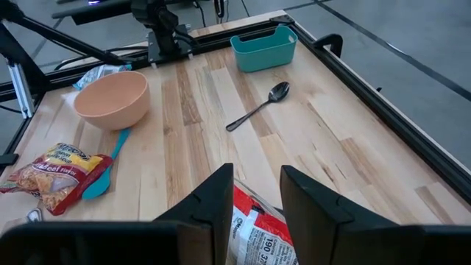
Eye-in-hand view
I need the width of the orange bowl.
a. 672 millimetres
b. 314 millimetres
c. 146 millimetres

c

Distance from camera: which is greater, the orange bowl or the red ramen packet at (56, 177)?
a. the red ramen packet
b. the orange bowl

b

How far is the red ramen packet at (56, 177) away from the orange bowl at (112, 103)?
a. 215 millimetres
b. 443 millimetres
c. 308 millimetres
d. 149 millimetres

a

